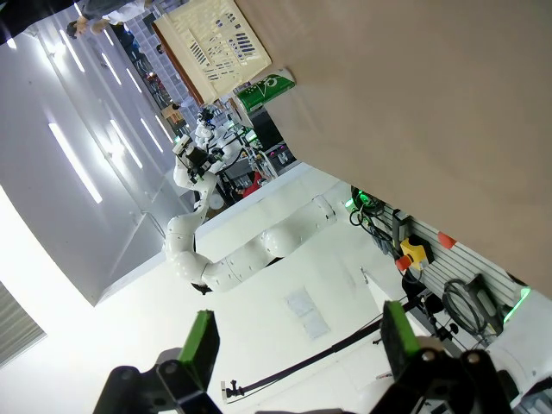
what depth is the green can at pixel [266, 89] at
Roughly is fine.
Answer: 26 in
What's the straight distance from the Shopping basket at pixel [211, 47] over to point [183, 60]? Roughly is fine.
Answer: 3 in
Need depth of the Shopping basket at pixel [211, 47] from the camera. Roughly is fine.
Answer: 26 in
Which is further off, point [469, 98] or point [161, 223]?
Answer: Point [161, 223]
